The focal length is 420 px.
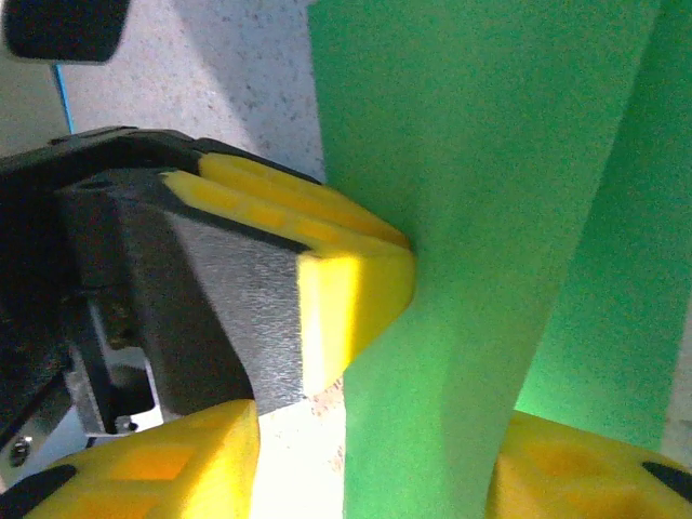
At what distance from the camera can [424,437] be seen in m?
0.131

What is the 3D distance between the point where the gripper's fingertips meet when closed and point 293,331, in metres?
0.025

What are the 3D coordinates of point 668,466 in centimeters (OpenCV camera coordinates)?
(4.7, 3.0, 6.2)

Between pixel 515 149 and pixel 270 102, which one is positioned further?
pixel 270 102

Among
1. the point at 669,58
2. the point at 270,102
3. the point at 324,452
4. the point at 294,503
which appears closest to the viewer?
the point at 669,58

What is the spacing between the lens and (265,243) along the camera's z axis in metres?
0.079

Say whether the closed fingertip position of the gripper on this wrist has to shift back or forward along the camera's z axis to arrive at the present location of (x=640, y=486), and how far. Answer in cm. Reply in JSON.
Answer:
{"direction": "back", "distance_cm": 3.6}

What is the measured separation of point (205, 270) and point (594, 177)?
0.247ft

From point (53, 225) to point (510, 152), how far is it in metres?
0.095

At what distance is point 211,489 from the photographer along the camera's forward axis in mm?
67

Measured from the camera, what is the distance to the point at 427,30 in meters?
0.100

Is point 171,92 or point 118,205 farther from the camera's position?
point 171,92

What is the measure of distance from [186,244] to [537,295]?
7.3cm

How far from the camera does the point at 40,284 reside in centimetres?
8.1

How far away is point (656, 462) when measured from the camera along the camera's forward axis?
0.207 feet

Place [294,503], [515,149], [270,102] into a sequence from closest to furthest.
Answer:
[515,149] < [270,102] < [294,503]

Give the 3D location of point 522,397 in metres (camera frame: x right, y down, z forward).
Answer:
(0.042, 0.032, 0.101)

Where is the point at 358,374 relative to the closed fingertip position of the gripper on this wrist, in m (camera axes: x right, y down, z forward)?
(0.002, 0.005, 0.058)

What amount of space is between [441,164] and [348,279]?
1.53 inches

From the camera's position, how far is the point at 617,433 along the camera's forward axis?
0.086m

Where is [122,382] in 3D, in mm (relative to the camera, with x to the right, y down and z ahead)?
(-54, 28, 101)

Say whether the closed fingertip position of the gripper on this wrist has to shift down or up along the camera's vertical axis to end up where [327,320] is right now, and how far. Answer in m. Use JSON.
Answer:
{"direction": "up", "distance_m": 0.023}

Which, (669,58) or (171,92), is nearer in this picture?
(669,58)

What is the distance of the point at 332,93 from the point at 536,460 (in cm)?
11.1

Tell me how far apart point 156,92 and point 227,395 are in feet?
0.740

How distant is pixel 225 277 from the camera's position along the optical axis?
0.081 m

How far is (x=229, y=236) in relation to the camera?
0.078m
